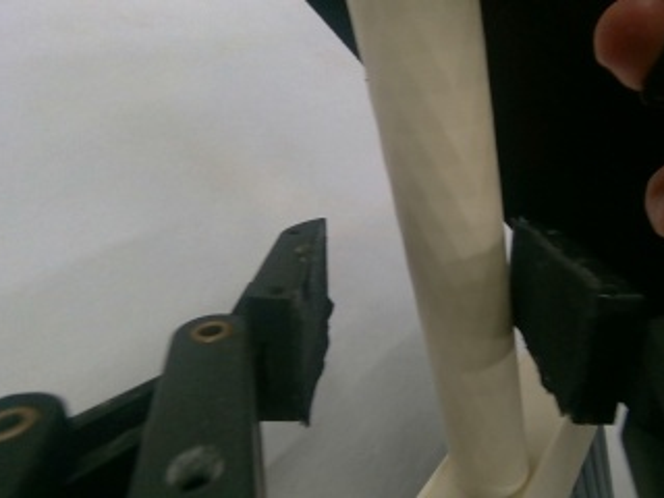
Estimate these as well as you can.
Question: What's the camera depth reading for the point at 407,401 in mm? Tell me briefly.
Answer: That's 179 mm.

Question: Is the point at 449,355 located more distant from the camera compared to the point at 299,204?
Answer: No

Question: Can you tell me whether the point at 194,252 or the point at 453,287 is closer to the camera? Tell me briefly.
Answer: the point at 453,287

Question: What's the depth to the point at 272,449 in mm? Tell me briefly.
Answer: Roughly 149 mm.

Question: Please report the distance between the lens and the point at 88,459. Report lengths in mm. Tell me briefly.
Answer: Maybe 64 mm.

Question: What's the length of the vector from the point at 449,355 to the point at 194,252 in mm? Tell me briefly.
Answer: ~118 mm

